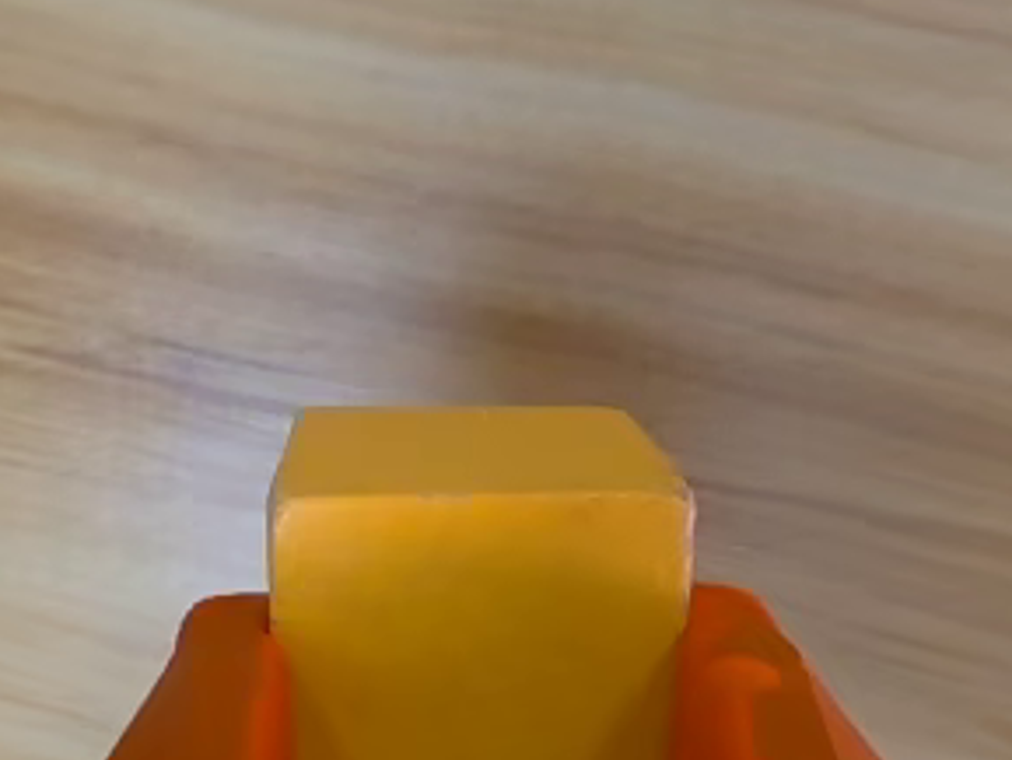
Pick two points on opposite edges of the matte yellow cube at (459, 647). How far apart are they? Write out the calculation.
Real size ~ 3.7 cm
Edge pixels: (285, 647), (674, 647)
Size in the image = 674 - 285 = 389 px
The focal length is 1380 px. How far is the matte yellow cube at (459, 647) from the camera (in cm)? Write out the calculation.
Depth = focal length * real size / size in the image = 1380 * 3.7 / 389 = 13.1 cm
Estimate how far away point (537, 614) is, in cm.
13.0
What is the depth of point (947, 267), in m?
0.234
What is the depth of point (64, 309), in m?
0.249
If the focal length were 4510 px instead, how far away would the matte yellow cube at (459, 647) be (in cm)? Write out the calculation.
Depth = focal length * real size / size in the image = 4510 * 3.7 / 389 = 42.9 cm
